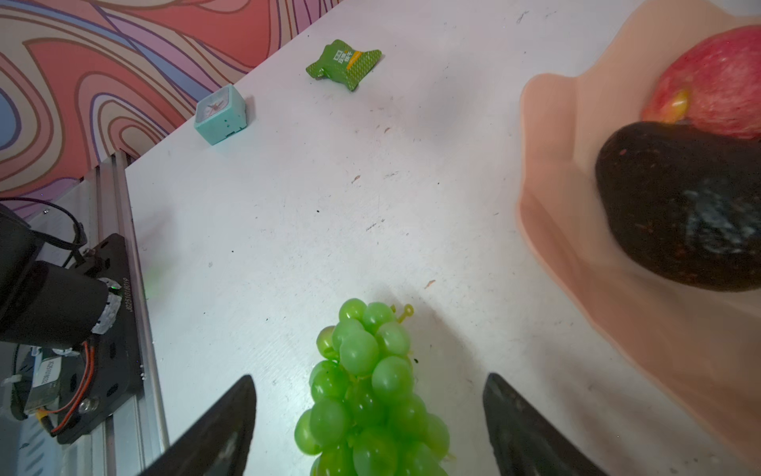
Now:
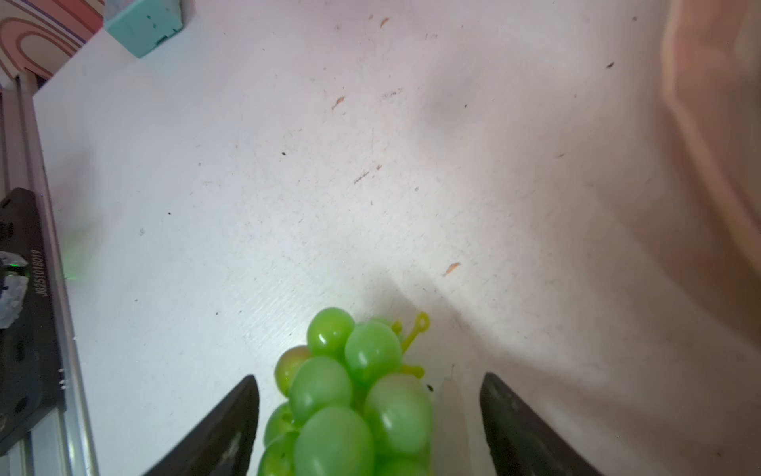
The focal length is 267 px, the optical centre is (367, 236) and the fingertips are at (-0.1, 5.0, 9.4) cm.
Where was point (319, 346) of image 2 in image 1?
[347, 318]
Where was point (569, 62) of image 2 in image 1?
[500, 159]
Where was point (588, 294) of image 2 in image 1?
[513, 297]
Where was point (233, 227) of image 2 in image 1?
[280, 260]
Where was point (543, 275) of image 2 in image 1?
[487, 286]
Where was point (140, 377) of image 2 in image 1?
[206, 368]
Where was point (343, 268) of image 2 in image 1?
[358, 286]
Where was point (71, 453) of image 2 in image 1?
[145, 430]
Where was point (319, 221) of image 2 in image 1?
[342, 255]
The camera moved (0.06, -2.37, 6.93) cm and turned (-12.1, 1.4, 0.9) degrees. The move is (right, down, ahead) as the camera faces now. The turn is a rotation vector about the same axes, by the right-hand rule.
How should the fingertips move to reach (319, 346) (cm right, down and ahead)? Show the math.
Match in image 1: (347, 318)
Lens distortion: small
With the camera's turn undone = (347, 318) rotated by (12.1, -1.4, -0.9) degrees = (342, 260)
Parallax in y = 260 − 346 = -86 px
Pixels from centre = 260 − 236 = 24 px
Depth = (focal length × move down − pixels from centre × move ahead) ÷ parallax = (267 × (-2.37) − 24 × 6.93) ÷ (-86) = (-632.79 − 166.32) ÷ (-86) = -799.11 ÷ (-86) = 9.3 cm
Right of the camera ≈ -1.7 cm
Down from the camera ≈ 3.6 cm
From the fingertips = (right, down, depth) − fingertips = (-1.7, 3.6, 9.3) − (-0.1, 5.0, 9.4) = (-1.6, -1.4, -0.1) cm
Between the fingers? maybe
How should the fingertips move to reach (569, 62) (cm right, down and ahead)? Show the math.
Match in image 1: (500, 159)
Lens distortion: small
With the camera's turn undone = (500, 159) rotated by (12.1, -1.4, -0.9) degrees = (502, 92)
Parallax in x = 502 − 569 = -67 px
Pixels from centre = 502 − 367 = 135 px
Depth = (focal length × move right − pixels from centre × move ahead) ÷ parallax = (267 × 0.06 − 135 × 6.93) ÷ (-67) = (16.02 − 935.55) ÷ (-67) = -919.53 ÷ (-67) = 13.7 cm
Right of the camera ≈ 10.4 cm
Down from the camera ≈ -8.4 cm
From the fingertips = (right, down, depth) − fingertips = (10.4, -8.4, 13.7) − (-0.1, 5.0, 9.4) = (10.5, -13.4, 4.3) cm
Between the fingers? no
